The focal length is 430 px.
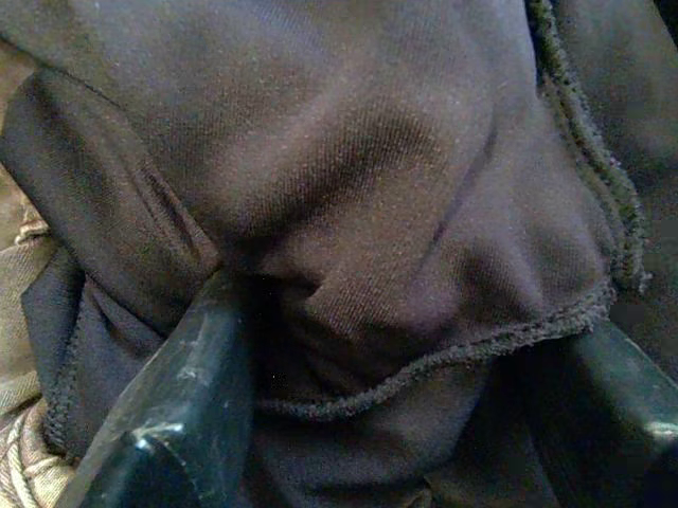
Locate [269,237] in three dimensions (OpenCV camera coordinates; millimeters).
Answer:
(-11, -3, 70)

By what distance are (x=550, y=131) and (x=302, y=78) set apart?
0.044m

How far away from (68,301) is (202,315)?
5.0 centimetres

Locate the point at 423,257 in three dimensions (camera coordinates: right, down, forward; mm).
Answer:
(12, 1, 65)

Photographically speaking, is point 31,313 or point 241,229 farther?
point 31,313

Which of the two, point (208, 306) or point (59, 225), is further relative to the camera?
point (59, 225)

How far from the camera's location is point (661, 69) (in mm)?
87

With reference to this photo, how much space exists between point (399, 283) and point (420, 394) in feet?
0.085

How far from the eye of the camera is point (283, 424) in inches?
3.47

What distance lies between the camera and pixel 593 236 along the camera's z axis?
0.070 metres

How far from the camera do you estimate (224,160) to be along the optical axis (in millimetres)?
69

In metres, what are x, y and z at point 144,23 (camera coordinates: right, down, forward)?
(-0.032, -0.037, 0.070)

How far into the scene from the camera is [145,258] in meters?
0.091

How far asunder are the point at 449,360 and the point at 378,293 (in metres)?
0.016

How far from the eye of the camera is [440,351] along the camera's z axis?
0.227 ft

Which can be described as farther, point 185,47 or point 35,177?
point 35,177

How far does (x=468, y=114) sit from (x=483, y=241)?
1.9 cm

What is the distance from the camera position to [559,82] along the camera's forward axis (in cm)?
8.0

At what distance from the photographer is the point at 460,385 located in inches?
3.04

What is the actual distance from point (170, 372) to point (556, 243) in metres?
0.061

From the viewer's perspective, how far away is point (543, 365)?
0.070 metres
